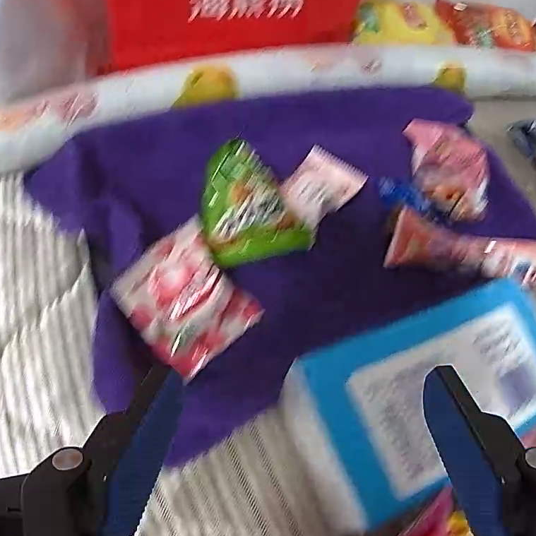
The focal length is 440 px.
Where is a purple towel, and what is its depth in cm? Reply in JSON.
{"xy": [124, 182], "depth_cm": 28.9}
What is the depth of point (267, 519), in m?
0.207
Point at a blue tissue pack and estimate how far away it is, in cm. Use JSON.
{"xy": [352, 409], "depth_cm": 19.1}
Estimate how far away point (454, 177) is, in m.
0.302
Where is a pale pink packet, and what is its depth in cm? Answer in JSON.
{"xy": [187, 310], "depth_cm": 23.8}
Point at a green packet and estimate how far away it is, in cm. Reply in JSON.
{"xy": [249, 224], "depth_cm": 26.6}
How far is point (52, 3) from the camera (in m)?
0.241
